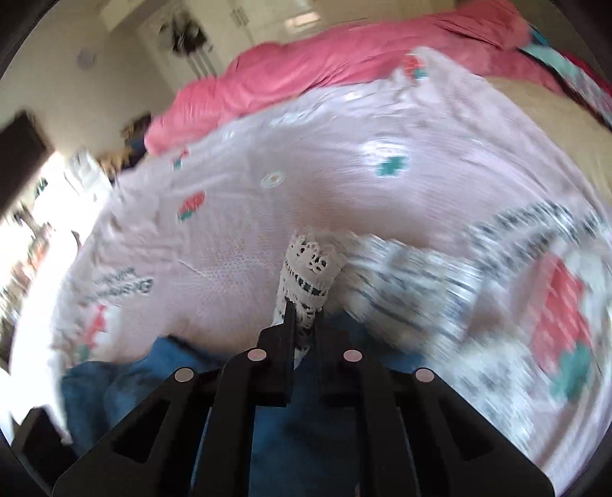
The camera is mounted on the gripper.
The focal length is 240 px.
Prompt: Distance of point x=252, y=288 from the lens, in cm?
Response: 21.2

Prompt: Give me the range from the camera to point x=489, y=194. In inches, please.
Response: 6.4

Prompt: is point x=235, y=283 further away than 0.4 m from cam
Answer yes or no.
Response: no

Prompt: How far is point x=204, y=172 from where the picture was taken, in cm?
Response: 39.9

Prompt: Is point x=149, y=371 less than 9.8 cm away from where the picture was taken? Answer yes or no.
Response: no

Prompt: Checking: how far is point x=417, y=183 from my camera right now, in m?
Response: 0.207

